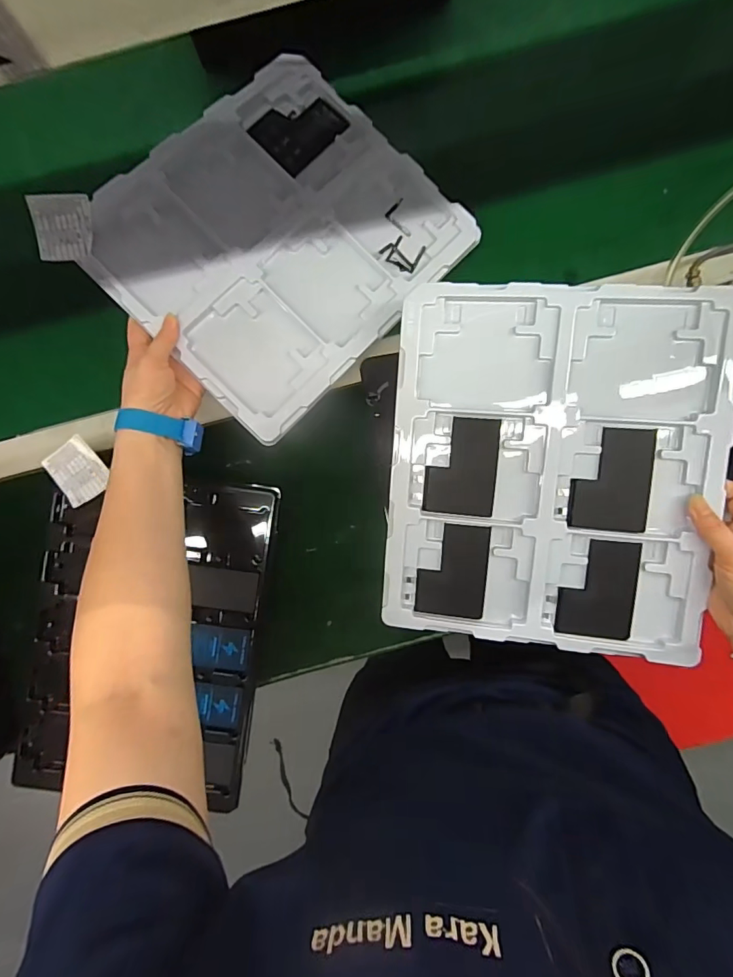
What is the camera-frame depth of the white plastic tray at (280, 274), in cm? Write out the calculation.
Edge pixels: (151, 333), (367, 118)
True span parallel to the image plane ≈ 30.6 cm
Span in pixels = sqrt((367 - 151)^2 + (333 - 118)^2) = 305 px
Focal length ≈ 470 px
Distance = focal length * true span / span in pixels = 470 * 30.6 / 305 = 47.2 cm
